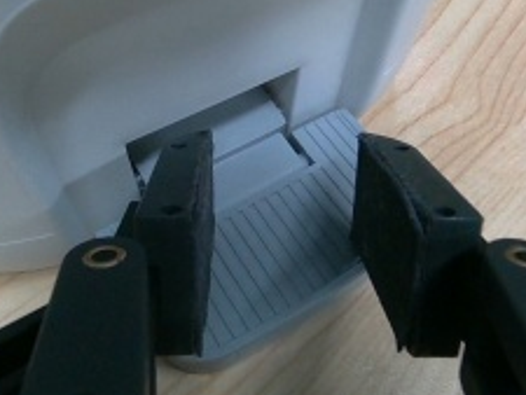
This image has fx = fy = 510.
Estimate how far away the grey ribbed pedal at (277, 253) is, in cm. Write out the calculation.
Actual span: about 2.5 cm
Opposite edges: (230, 209), (325, 298)
Span in the image = sqrt((325 - 230)^2 + (298 - 209)^2) = 130 px
Depth = focal length * actual span / span in the image = 510 * 2.5 / 130 = 9.8 cm
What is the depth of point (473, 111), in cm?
14.5
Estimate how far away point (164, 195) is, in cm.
7.6
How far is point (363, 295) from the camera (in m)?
0.098
